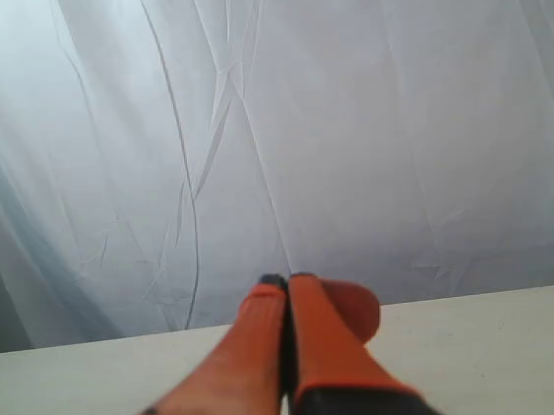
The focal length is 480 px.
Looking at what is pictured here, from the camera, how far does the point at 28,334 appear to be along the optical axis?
1.118 meters

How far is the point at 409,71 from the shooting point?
2.344 ft

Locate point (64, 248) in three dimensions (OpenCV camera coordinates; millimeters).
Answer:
(-430, 82, 1008)

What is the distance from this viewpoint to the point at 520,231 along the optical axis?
0.746 m

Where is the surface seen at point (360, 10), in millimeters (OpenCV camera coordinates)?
(124, -292, 704)

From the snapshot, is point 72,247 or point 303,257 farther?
point 72,247

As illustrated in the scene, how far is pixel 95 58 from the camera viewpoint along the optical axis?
33.18 inches

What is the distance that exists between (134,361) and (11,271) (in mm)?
496

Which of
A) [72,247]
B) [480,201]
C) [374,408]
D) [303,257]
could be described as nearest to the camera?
[374,408]

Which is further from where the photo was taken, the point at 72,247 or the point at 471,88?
the point at 72,247

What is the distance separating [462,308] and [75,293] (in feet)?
2.541

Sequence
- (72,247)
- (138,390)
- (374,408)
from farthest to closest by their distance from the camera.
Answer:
1. (72,247)
2. (138,390)
3. (374,408)

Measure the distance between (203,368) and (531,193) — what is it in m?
0.759

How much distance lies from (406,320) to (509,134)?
315mm

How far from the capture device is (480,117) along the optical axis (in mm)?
710

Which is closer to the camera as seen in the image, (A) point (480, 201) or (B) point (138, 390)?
(B) point (138, 390)

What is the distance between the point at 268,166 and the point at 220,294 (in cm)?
27.8

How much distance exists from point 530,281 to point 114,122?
749 mm

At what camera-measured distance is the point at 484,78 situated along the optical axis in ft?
2.269

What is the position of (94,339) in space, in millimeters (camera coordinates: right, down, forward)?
(-384, 279, 1063)

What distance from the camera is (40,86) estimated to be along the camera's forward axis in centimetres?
89.1

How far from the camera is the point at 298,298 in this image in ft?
0.334

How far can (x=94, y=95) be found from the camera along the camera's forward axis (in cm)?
86.9
